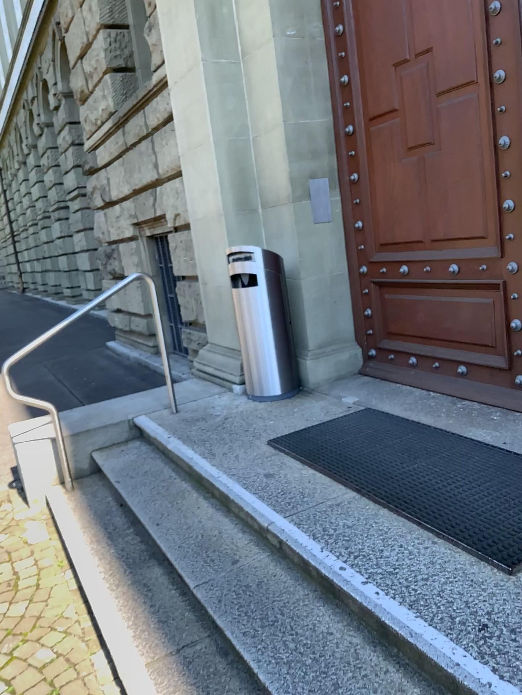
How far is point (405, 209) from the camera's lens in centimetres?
354

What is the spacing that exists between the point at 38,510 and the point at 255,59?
3289 millimetres

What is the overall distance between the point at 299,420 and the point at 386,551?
1506mm

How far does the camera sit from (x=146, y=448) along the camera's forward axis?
379cm

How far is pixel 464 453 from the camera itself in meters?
2.62

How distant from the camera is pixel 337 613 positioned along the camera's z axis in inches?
75.5

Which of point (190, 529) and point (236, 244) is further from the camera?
point (236, 244)

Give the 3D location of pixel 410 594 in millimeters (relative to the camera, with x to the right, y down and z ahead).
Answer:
(449, 759, 1736)

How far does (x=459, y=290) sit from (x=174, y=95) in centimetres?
267

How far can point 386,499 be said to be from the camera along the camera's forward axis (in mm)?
2297

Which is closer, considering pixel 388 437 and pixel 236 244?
pixel 388 437

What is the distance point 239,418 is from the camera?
366 centimetres

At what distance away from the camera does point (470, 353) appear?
3.30 meters

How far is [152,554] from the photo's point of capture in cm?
274

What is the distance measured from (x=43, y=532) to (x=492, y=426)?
8.39ft

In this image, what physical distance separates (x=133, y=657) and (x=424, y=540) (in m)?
1.13

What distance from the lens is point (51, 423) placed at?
375 cm

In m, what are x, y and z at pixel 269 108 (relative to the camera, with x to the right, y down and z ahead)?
(0.06, -1.57, 3.95)

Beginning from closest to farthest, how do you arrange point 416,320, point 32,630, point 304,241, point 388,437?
point 32,630
point 388,437
point 416,320
point 304,241

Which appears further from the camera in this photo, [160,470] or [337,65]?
[337,65]

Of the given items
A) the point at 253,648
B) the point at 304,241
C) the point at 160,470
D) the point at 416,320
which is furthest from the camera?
the point at 304,241

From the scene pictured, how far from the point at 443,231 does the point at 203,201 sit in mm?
1746

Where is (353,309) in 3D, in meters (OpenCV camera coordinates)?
(0.66, -0.22, 4.12)
